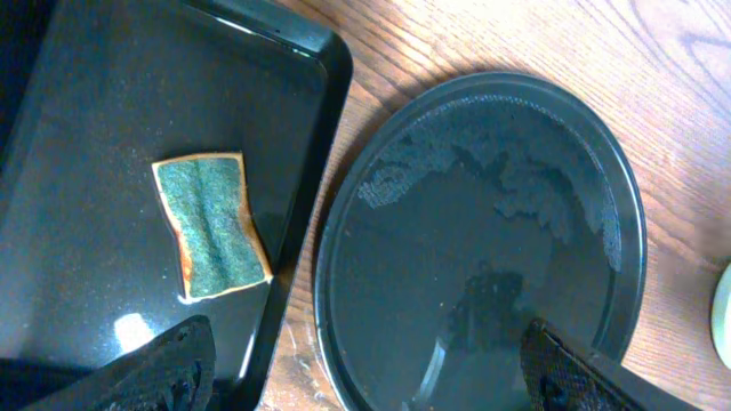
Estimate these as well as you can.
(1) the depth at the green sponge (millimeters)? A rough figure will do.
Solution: Around 241 millimetres.
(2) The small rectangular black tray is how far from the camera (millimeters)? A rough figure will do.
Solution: Around 229 millimetres.
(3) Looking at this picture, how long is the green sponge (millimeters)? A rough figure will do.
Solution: Around 93 millimetres.
